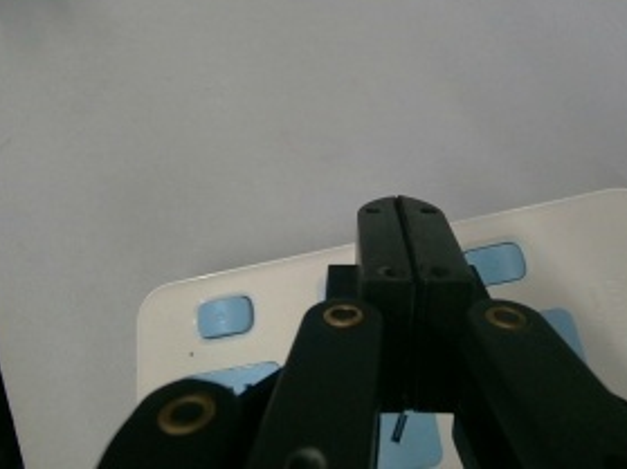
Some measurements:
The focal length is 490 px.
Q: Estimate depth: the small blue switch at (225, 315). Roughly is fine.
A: 154 millimetres
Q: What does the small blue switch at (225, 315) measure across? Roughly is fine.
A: 11 millimetres
